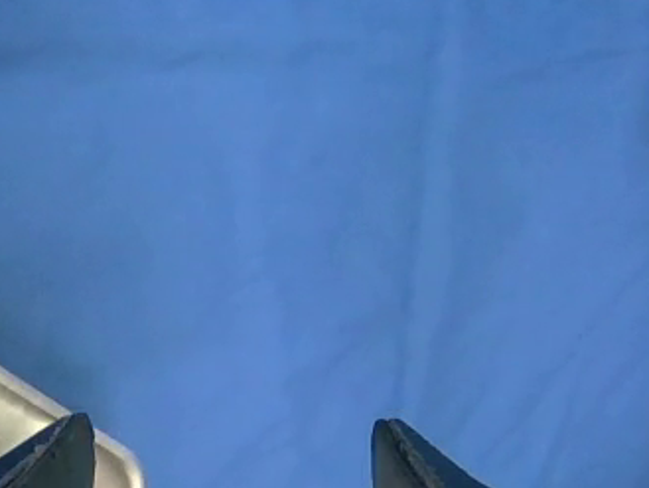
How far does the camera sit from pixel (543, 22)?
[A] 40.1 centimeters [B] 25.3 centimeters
A
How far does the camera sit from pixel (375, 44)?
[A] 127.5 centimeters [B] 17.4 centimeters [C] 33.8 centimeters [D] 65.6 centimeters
C
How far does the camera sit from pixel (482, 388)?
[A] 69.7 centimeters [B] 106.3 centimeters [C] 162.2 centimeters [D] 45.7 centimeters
D
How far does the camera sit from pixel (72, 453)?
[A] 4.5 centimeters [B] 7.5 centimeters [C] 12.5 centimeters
C
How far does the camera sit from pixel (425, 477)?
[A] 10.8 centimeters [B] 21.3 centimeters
A
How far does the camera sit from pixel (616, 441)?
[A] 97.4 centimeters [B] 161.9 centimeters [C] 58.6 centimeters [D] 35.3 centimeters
C
